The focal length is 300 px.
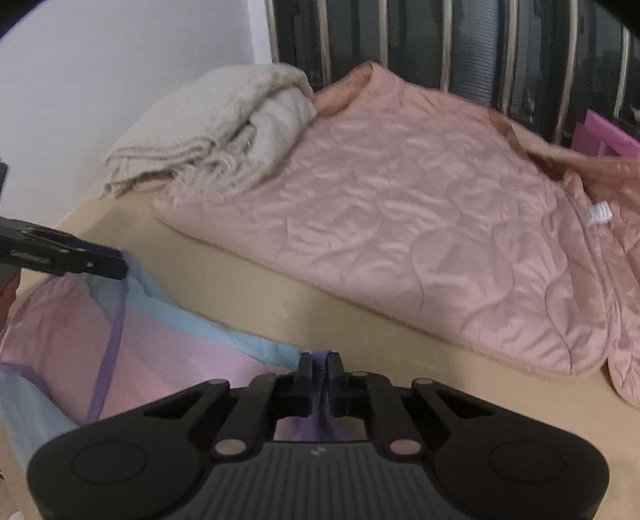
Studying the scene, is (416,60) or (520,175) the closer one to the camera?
(520,175)

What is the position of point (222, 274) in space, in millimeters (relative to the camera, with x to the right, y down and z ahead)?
(-80, -13, 237)

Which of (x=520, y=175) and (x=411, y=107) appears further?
(x=411, y=107)

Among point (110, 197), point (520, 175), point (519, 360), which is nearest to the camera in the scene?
point (519, 360)

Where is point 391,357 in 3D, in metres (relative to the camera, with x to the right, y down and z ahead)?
(0.044, 0.042, 0.176)

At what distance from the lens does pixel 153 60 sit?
1.300ft

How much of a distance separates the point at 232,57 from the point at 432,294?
780 mm

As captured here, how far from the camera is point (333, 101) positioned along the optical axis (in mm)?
514

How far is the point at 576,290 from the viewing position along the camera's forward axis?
180mm

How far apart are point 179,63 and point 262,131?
413mm

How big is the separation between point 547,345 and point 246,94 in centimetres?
42.4

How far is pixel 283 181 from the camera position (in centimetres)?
31.8

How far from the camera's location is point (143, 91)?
1.370 feet

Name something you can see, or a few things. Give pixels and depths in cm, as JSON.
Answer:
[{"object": "pastel garment", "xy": [167, 340], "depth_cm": 19.4}]

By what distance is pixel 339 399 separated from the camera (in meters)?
0.090

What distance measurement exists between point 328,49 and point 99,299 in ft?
2.132

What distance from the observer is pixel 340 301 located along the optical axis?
209 mm

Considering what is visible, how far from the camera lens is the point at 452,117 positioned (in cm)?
48.2
